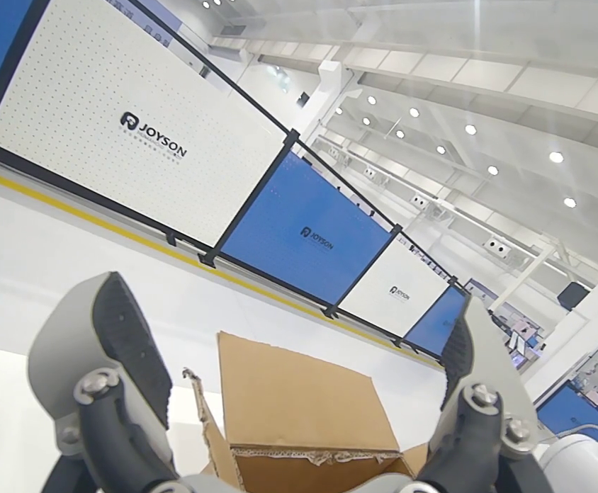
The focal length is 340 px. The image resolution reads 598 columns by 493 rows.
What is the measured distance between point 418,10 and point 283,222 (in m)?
7.696

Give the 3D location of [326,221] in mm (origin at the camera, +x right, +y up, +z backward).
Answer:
(239, 207, -2893)

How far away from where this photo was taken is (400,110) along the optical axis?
31.649 feet

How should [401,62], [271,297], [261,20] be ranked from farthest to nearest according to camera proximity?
[261,20] > [401,62] > [271,297]

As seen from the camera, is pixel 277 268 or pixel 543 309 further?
pixel 543 309

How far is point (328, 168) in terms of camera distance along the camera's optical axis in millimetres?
2658

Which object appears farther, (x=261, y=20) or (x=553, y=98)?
(x=261, y=20)

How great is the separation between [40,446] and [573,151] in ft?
30.038

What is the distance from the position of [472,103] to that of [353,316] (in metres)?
6.975

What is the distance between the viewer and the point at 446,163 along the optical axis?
9424mm

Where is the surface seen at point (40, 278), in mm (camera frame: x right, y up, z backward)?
(-1070, -129, -1343)

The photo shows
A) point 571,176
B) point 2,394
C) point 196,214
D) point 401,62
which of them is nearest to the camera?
point 2,394

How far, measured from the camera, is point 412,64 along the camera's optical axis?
8.551 meters

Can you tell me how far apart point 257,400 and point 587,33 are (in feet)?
27.393

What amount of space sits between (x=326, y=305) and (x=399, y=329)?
1280mm

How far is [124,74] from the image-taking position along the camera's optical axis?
185.8 centimetres

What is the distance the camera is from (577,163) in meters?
7.084

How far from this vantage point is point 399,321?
4.023 meters

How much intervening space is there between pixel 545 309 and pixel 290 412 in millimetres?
8882

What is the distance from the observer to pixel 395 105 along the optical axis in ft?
31.787

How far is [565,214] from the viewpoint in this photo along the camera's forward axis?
7846mm

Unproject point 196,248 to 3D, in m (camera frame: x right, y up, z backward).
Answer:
(-0.796, -0.020, -2.646)
